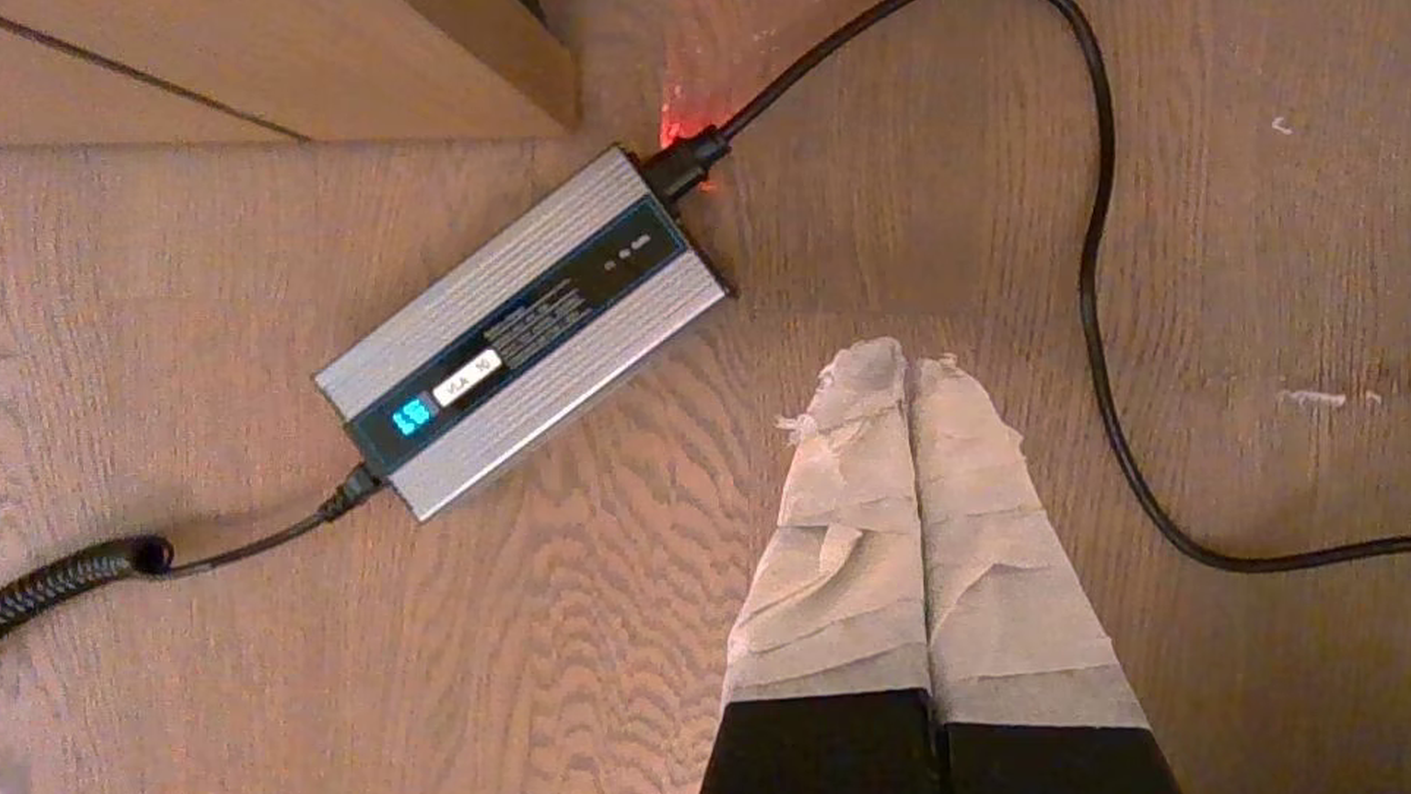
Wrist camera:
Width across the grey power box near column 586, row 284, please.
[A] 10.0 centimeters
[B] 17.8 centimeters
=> A
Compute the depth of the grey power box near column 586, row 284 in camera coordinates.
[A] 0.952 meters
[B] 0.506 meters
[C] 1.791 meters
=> B
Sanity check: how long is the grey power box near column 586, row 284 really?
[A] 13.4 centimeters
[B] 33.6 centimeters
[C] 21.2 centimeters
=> C
